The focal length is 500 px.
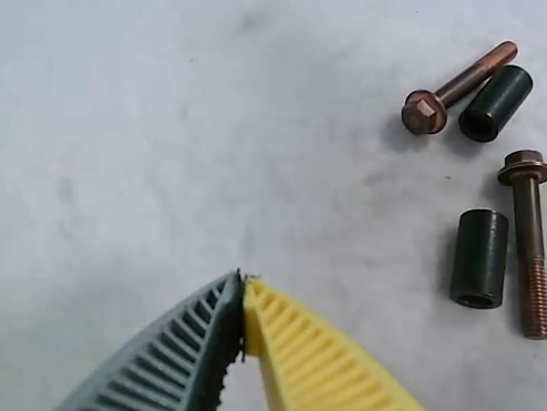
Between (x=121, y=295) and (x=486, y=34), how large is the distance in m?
0.212

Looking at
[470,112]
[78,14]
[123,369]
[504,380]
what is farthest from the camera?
[78,14]

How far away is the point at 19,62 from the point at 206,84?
85mm

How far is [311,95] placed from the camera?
22.8 cm

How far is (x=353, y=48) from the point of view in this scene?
0.793ft

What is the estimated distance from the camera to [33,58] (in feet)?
0.750

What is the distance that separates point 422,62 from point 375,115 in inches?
1.60

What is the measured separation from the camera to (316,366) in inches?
3.91

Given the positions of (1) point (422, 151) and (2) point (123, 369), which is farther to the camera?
(1) point (422, 151)

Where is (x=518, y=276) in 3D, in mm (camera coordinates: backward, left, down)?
(-195, -96, 28)

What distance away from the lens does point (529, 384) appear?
0.178 m

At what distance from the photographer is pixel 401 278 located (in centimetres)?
19.3

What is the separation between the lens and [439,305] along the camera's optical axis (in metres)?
0.189

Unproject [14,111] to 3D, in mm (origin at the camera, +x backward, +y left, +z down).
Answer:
(-216, 111, -40)

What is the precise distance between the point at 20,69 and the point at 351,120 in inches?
5.90

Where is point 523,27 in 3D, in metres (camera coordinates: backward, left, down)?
(-0.254, -0.127, -0.091)

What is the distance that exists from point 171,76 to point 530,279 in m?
0.172

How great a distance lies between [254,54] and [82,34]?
0.081 m

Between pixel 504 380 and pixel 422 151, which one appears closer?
pixel 504 380

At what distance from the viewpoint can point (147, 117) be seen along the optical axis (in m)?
0.218

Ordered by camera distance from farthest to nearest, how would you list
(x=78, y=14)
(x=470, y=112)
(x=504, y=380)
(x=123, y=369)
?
1. (x=78, y=14)
2. (x=470, y=112)
3. (x=504, y=380)
4. (x=123, y=369)

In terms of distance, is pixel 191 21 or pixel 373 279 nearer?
pixel 373 279

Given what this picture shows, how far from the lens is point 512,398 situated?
0.176m
